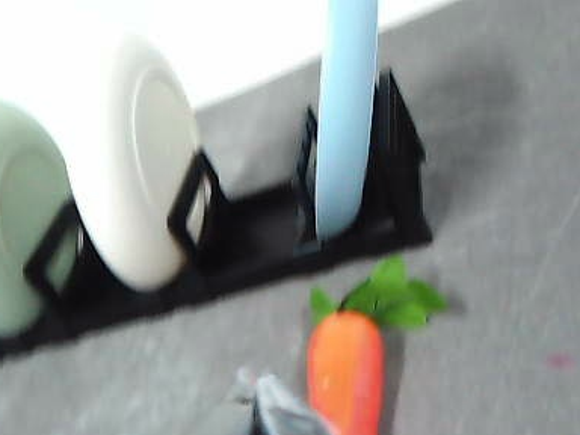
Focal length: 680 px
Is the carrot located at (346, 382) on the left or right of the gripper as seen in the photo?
right
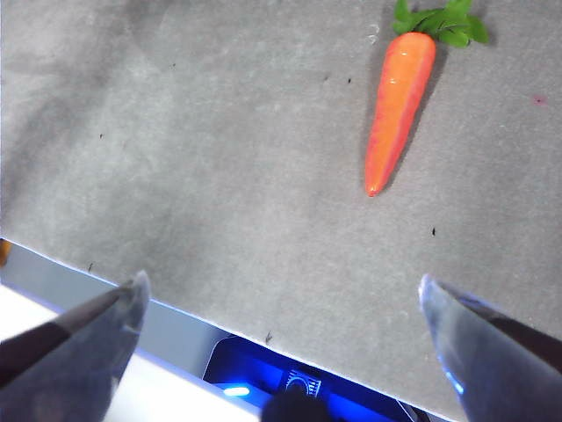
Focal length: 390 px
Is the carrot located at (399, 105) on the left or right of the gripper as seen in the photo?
right
